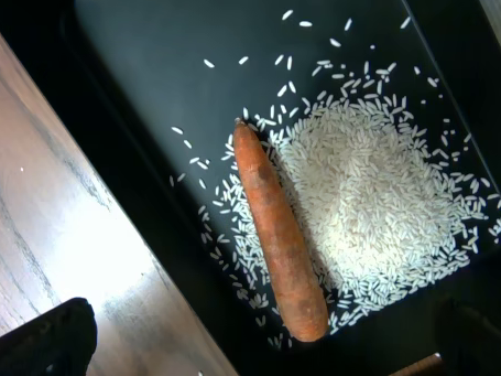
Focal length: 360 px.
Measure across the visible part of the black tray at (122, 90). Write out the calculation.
Real size ≈ 18.8 cm
Edge pixels: (127, 211), (495, 38)
Size in pixels = √((495 − 127)² + (211 − 38)²) = 407 px
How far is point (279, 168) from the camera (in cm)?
20.9
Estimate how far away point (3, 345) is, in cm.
6.8
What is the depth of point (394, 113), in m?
0.200
